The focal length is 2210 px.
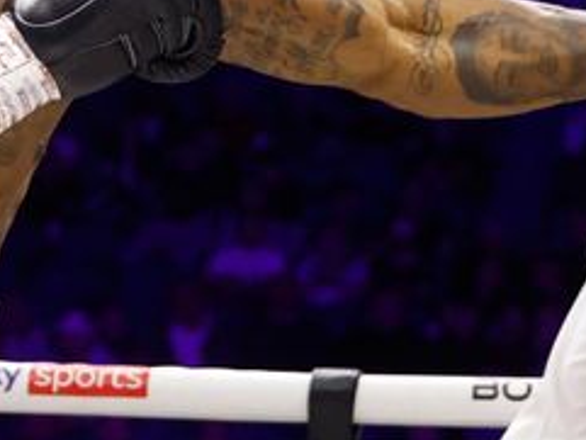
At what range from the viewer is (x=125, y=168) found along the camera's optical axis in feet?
26.3

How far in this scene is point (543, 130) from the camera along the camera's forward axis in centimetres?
847

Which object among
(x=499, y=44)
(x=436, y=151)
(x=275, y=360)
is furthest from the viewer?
(x=436, y=151)

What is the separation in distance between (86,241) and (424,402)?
4.85 m

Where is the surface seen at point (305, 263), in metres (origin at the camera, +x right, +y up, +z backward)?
(0.04, -0.15, -7.46)

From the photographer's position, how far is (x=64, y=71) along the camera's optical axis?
1920 mm

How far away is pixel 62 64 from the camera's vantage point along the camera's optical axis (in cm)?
191

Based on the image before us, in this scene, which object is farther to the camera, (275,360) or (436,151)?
(436,151)

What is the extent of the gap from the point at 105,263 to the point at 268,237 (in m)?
0.58

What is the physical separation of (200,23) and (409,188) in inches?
235

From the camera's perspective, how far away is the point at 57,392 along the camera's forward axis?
282cm

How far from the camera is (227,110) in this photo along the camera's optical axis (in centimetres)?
826

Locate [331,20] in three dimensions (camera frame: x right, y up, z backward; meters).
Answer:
(0.04, 0.21, -2.28)

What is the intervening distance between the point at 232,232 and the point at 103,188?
57cm

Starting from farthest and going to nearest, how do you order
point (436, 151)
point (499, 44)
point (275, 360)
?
1. point (436, 151)
2. point (275, 360)
3. point (499, 44)

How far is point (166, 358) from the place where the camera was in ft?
23.3

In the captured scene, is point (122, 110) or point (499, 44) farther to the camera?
point (122, 110)

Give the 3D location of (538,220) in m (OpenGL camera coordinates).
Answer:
(0.90, 0.00, -8.16)

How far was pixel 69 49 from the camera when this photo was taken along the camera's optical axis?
6.27 feet

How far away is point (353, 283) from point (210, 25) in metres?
5.34

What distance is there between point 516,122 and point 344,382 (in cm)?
578

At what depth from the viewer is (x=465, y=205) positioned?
7.91 metres
